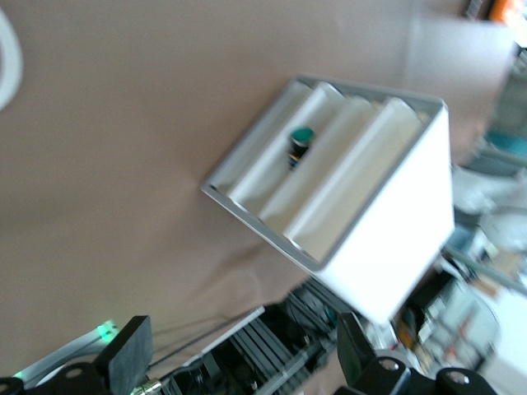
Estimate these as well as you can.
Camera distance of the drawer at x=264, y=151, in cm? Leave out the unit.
52.1
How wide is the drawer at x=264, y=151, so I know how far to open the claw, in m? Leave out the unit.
0.288
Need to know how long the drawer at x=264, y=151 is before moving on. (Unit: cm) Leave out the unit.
43.1
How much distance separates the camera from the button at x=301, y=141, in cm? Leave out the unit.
52.4
